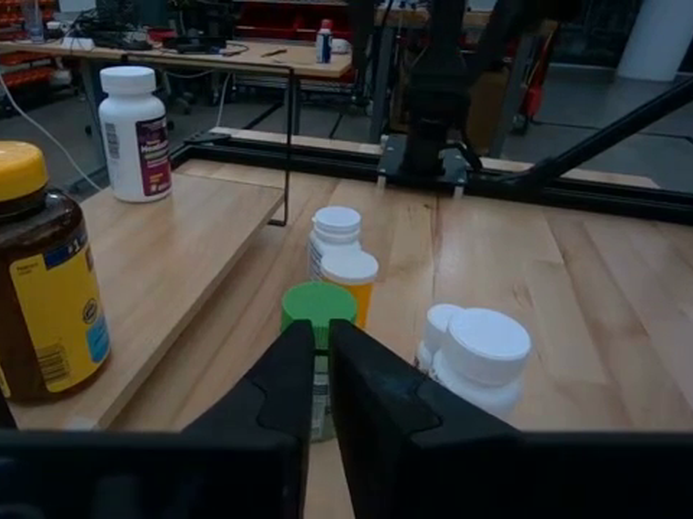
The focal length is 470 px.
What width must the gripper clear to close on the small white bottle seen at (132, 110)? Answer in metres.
0.063
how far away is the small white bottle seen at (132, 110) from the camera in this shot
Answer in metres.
0.446
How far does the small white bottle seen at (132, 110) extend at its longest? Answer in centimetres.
13.2
